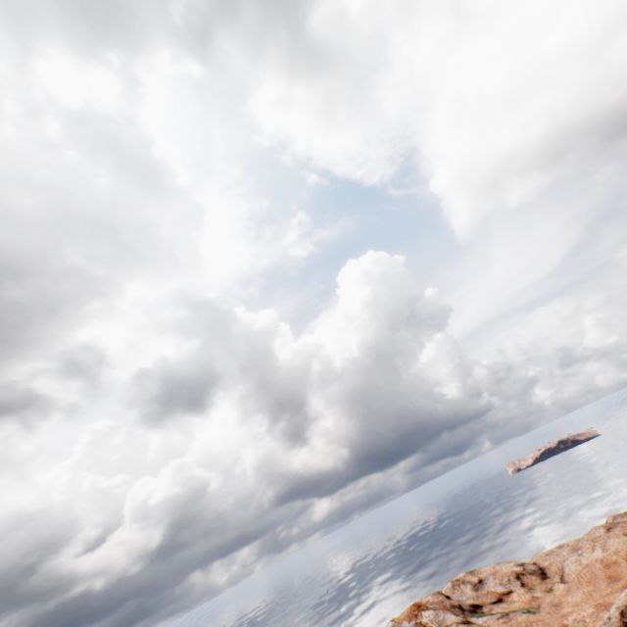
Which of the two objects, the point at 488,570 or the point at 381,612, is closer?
the point at 488,570

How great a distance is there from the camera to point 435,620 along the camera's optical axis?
20.5m

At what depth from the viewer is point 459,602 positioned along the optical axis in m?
27.8

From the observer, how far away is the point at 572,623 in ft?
57.4

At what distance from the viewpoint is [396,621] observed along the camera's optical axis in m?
21.9

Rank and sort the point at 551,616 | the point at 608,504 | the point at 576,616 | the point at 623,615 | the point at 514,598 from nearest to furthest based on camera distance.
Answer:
the point at 623,615, the point at 576,616, the point at 551,616, the point at 514,598, the point at 608,504

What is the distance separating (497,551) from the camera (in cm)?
7788

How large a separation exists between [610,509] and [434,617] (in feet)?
264

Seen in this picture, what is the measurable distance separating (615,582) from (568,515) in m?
73.1

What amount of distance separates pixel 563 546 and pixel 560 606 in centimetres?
2247

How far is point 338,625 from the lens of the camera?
79688 millimetres

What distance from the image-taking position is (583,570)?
27641 millimetres

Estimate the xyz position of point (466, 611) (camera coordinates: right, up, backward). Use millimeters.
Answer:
(12846, -24993, -26266)

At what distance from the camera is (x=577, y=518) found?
7394cm

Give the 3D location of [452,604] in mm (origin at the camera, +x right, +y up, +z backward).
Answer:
(11808, -24826, -26703)

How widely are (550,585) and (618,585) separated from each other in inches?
385

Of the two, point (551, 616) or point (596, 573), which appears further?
point (596, 573)

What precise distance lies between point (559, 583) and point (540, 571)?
3.37 metres

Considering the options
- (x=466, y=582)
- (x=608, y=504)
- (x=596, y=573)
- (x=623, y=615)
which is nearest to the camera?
(x=623, y=615)

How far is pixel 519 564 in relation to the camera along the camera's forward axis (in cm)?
3588

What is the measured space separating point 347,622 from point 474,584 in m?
68.3

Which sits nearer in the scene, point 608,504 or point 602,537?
point 602,537

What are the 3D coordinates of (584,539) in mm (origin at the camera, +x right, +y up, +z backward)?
(31403, -26179, -36344)
